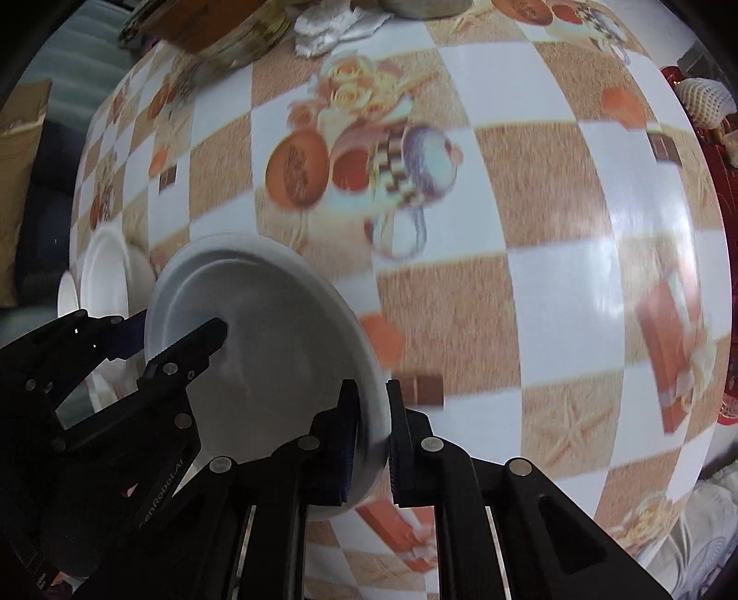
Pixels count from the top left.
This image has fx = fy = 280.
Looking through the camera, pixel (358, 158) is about 158 mm away.
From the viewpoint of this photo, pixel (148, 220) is 225 mm away.
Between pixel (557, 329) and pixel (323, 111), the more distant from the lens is pixel (323, 111).
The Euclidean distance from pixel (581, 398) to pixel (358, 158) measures 201 mm.
